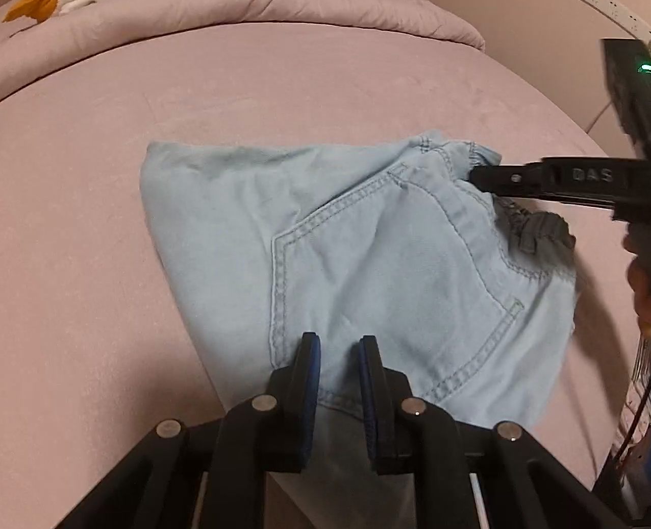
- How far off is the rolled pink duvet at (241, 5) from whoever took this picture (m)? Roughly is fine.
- Approx. 0.33 metres.
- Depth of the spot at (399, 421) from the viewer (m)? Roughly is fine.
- Approx. 0.07 metres.
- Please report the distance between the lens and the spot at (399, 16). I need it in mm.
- Approx. 472 millimetres.
